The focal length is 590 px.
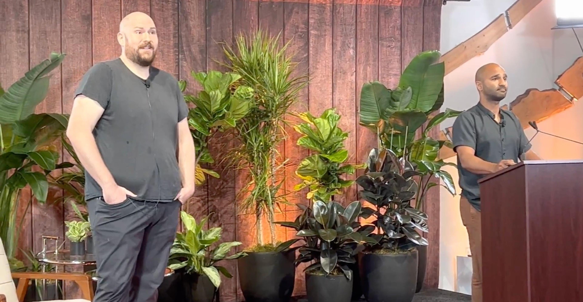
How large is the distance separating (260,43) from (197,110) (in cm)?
64

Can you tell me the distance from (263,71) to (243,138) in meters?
0.45

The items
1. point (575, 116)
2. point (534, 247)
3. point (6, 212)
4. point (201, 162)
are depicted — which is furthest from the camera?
point (575, 116)

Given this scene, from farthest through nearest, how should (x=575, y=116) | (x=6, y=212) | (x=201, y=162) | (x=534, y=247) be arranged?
(x=575, y=116) > (x=201, y=162) > (x=6, y=212) > (x=534, y=247)

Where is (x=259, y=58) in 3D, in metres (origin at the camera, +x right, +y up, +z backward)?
(-0.21, 0.60, -3.79)

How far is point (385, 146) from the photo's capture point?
4047 millimetres

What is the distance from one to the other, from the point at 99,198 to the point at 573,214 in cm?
169

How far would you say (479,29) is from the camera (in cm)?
463

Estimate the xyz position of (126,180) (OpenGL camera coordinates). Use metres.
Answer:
(-0.63, -0.11, -2.23)

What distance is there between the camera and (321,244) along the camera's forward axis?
3623 mm

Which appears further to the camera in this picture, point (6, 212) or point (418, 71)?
point (418, 71)

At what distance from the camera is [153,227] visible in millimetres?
2340

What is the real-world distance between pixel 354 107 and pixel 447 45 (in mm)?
946

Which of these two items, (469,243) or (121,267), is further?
(469,243)

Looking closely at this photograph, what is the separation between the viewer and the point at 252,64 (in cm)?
378

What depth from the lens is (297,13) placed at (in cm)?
420

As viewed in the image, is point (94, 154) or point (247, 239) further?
point (247, 239)

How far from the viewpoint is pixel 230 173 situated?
405 centimetres

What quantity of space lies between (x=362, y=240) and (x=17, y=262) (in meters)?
1.99

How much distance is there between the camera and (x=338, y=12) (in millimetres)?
4293

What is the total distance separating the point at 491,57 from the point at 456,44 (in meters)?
0.34

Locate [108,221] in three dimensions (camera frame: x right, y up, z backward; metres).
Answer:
(-0.69, -0.27, -2.21)

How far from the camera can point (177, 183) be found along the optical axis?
235cm
